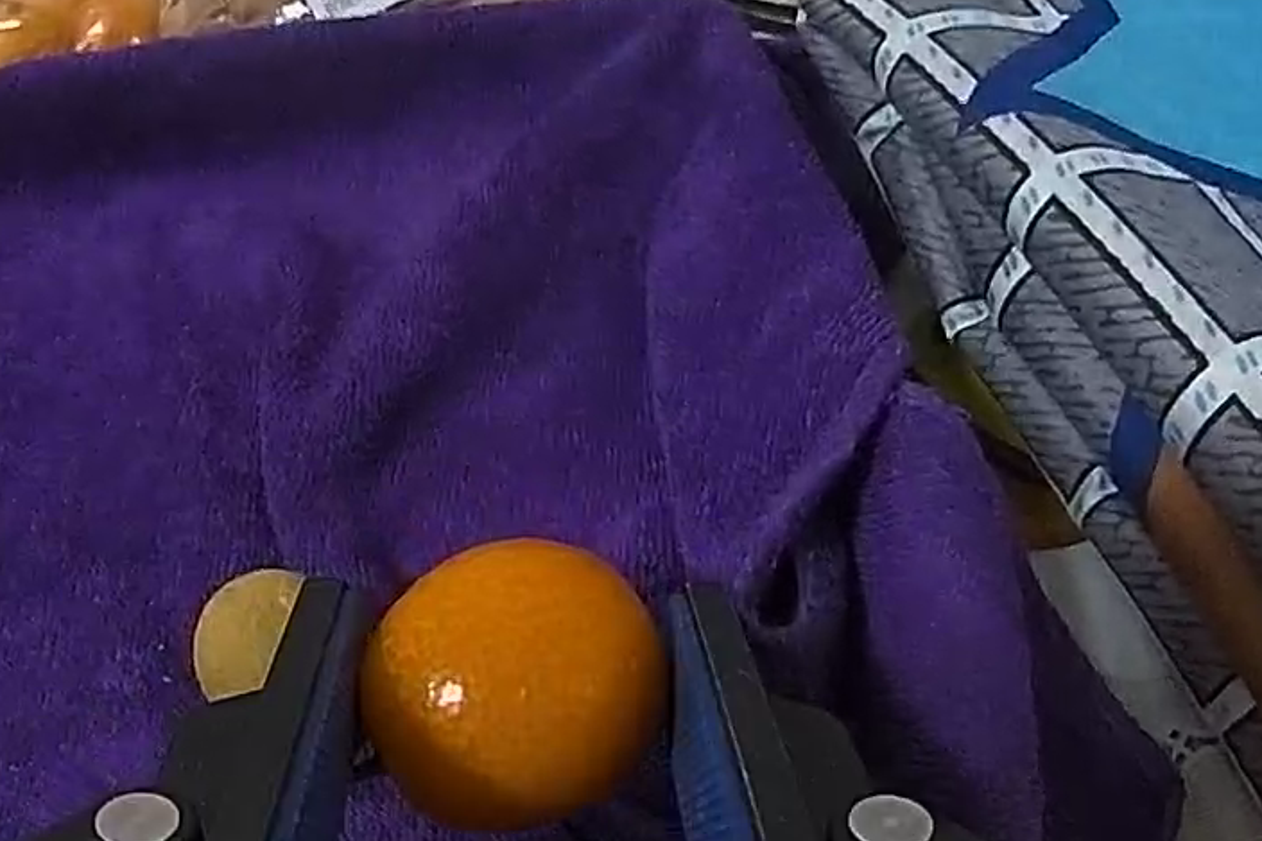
Operator: How far is the orange fruit @ x=517, y=685 from where the picture was taken in mm? Tell me briefly.
Robot: Depth: 104 millimeters.
Operator: The orange fruit @ x=517, y=685 — how wide is it in reality in mm? Tell me briefly.
Robot: Close to 32 millimeters.
